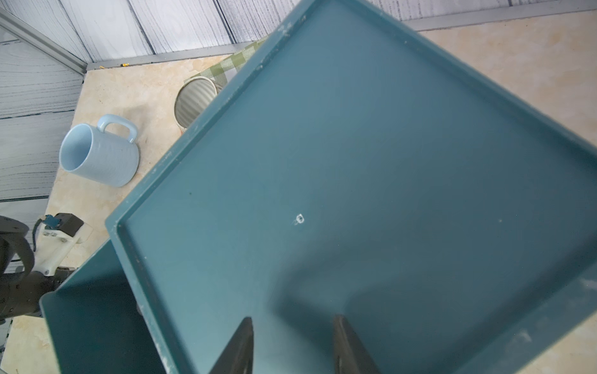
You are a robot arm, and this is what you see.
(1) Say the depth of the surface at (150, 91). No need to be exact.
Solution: That's 50 cm.
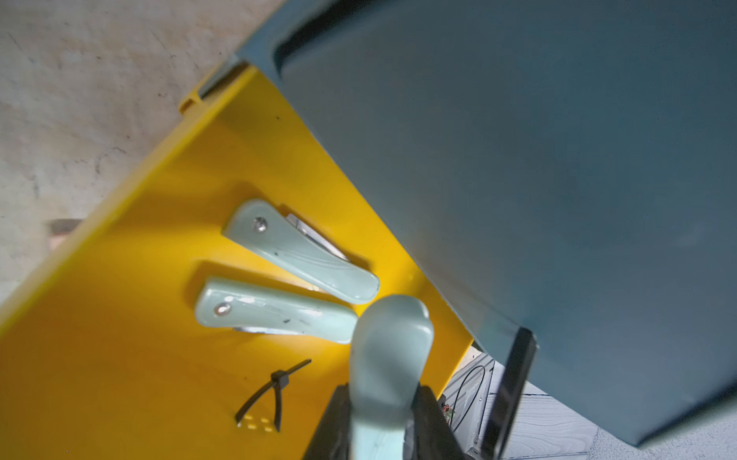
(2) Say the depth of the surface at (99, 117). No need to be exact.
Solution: That's 14 cm.
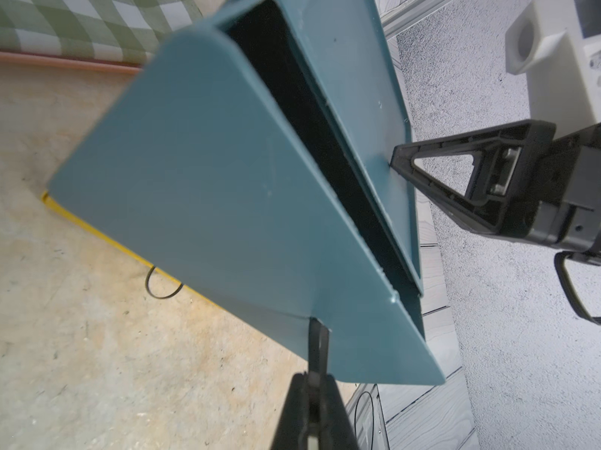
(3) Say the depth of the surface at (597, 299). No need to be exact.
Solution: That's 43 cm.
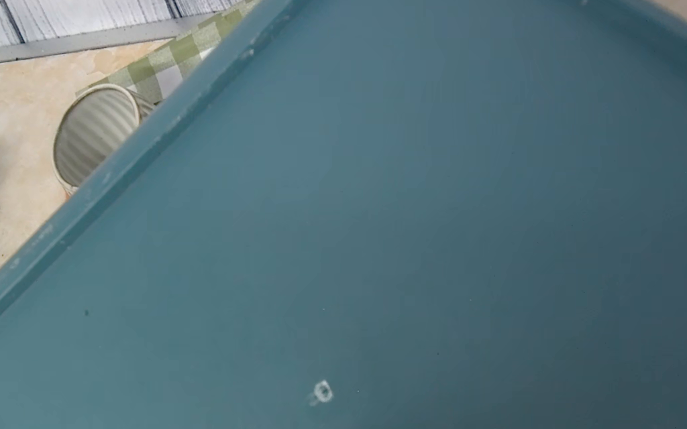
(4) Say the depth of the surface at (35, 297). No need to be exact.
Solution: That's 12 cm.
